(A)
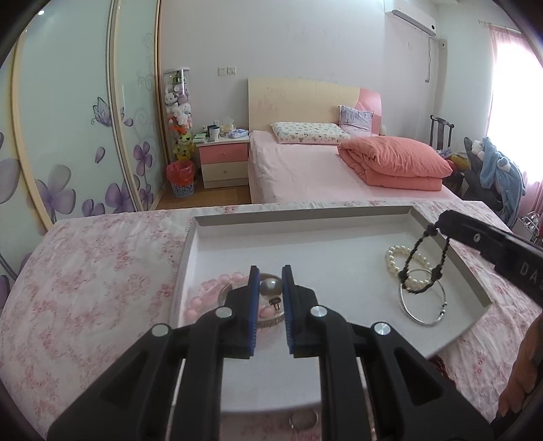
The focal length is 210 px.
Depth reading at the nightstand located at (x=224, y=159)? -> 175.7 cm.
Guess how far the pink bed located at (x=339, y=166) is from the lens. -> 128.3 cm.
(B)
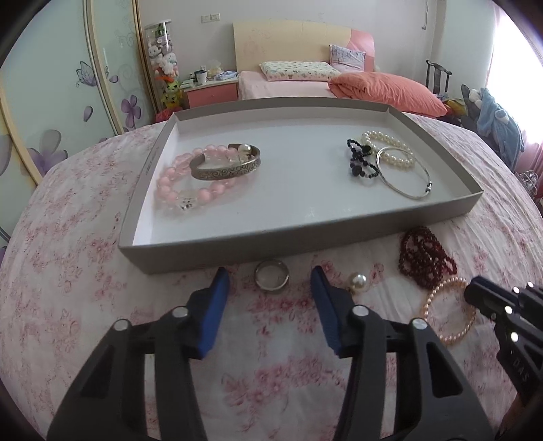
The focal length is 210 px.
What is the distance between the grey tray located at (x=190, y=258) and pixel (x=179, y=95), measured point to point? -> 197.1 cm.
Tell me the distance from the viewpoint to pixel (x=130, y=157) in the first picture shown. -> 117.9 cm.
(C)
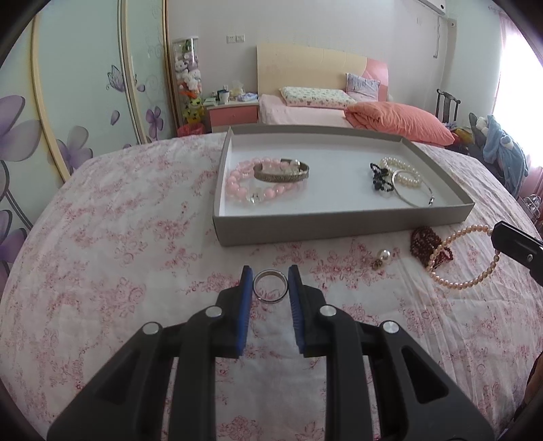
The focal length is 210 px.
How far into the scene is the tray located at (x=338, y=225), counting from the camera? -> 17.0 cm.
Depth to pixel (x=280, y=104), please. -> 155.4 cm.
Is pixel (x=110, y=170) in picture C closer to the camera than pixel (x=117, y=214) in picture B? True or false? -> False.
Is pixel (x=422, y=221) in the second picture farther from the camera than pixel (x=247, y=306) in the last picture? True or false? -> True.
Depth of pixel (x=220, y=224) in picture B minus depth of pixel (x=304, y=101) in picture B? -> -9.5 cm.
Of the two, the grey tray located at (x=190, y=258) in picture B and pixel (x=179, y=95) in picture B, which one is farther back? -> Pixel (x=179, y=95) in picture B.
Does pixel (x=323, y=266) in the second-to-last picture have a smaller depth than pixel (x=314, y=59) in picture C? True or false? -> True.
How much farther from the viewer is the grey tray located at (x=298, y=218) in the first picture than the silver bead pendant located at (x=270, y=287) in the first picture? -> 14.5 cm.
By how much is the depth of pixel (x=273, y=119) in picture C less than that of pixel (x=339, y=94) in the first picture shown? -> 48.0 cm.
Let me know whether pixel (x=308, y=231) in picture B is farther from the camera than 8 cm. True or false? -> True.
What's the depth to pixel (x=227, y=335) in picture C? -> 6.9 cm.
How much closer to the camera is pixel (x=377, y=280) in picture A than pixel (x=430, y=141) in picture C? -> 77.5 cm.
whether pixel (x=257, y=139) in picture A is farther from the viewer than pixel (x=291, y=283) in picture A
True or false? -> True.
